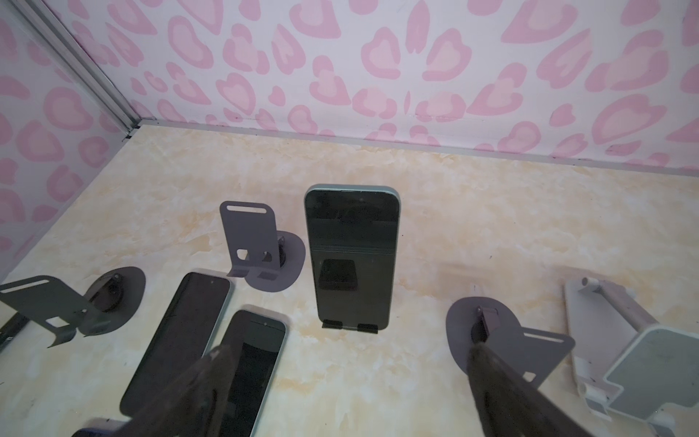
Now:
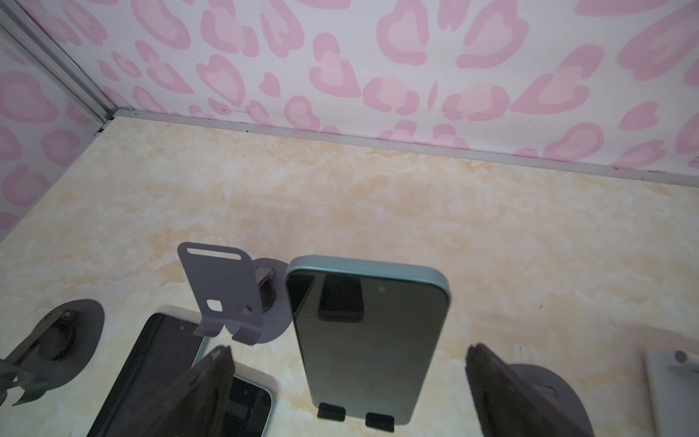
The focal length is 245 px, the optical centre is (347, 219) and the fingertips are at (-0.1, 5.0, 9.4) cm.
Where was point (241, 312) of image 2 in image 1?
[263, 261]
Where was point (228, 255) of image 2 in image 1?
[257, 209]
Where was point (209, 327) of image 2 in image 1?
[237, 272]
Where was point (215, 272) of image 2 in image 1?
[246, 225]
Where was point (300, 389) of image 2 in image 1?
[307, 322]
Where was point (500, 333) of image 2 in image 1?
[459, 276]
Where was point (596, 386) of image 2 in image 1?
[529, 308]
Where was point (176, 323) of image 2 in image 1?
[207, 278]
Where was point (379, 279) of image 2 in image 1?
[361, 192]
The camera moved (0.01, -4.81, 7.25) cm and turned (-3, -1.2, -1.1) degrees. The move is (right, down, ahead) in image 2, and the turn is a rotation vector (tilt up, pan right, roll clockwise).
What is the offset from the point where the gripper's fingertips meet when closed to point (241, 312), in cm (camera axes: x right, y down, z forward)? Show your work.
Same point in image 1: (263, 261)
Lens distortion: small
Corrected for the turn = (263, 261) rotated by (3, 1.2, 1.1) degrees = (269, 246)
Parallax in y = 246 - 312 = -66 px
Pixels from centre = 246 - 219 = 27 px
Depth = (focal length * move down - pixels from centre * move ahead) / parallax = (245 * (-4.81) - 27 * 7.25) / (-66) = (-1178.45 - 195.75) / (-66) = -1374.2 / (-66) = 20.8 cm
Right of the camera: about -9.0 cm
Down from the camera: about 7.4 cm
From the fingertips = (right, down, depth) - fingertips = (-9.0, 7.4, 20.8) - (-0.1, 5.0, 9.4) = (-8.9, 2.4, 11.4) cm
Between the fingers? no
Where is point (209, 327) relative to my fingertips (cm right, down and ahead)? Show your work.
Same point in image 1: (237, 272)
Lens distortion: small
Corrected for the turn = (237, 272) rotated by (3, 1.2, 1.1) degrees = (243, 256)
Parallax in y = 256 - 327 = -71 px
Pixels from centre = 256 - 219 = 37 px
Depth = (focal length * move down - pixels from centre * move ahead) / parallax = (245 * (-4.81) - 37 * 7.25) / (-71) = (-1178.45 - 268.25) / (-71) = -1446.7 / (-71) = 20.4 cm
Right of the camera: about -11.6 cm
Down from the camera: about 8.4 cm
From the fingertips = (right, down, depth) - fingertips = (-11.6, 8.4, 20.4) - (-0.1, 5.0, 9.4) = (-11.5, 3.4, 11.0) cm
Between the fingers? no
